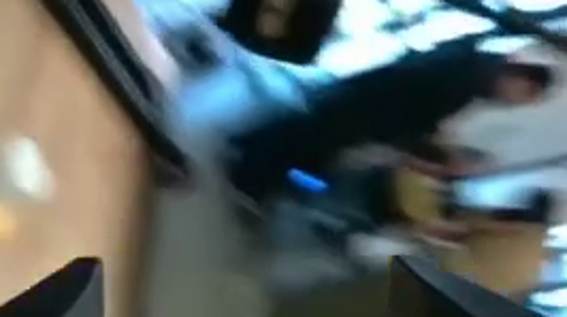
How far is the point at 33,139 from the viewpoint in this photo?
0.57 metres

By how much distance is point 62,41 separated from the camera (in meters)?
0.66

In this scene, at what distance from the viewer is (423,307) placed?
0.321 feet

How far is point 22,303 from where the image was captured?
0.08 m

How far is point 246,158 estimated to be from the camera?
147.07 inches

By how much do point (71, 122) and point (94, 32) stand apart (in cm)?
11.1

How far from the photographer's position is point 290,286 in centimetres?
366.0

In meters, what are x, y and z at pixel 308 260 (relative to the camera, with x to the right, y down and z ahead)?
(0.117, 0.534, 3.659)

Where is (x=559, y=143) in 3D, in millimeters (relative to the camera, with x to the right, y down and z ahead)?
(1321, -70, 3543)

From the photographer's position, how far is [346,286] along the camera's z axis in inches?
140.21

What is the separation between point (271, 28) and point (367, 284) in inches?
129.27

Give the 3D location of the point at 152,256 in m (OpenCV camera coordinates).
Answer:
(-0.134, 0.100, 0.696)

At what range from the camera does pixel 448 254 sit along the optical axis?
3.49 m

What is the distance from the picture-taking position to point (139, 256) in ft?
2.27
